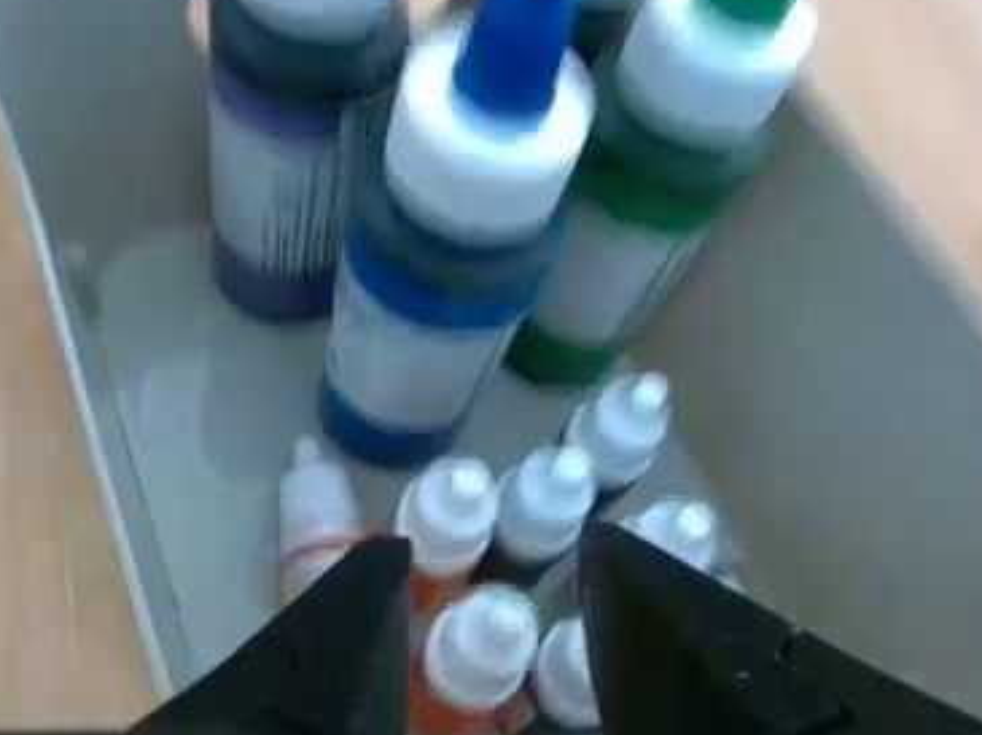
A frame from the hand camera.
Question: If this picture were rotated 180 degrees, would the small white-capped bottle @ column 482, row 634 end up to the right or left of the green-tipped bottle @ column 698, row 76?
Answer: right

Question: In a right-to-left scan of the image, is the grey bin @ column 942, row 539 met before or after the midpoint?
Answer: before

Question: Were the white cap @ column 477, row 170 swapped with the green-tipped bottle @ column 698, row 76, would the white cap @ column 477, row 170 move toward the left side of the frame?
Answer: no

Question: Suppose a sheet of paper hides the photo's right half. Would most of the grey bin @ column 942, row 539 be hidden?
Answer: yes

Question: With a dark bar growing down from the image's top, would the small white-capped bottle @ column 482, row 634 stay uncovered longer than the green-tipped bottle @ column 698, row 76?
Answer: yes

